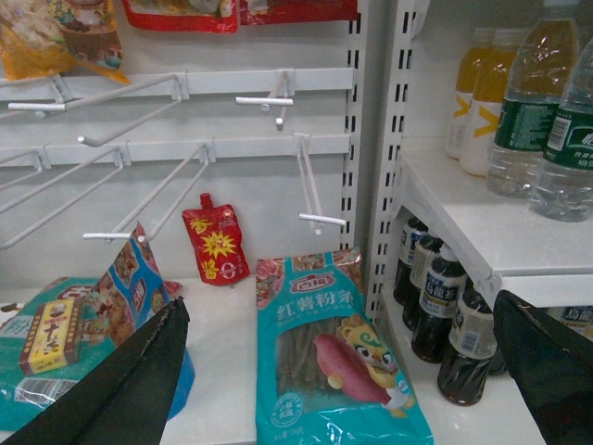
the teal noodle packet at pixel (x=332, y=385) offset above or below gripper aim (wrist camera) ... Down: 12.9 inches
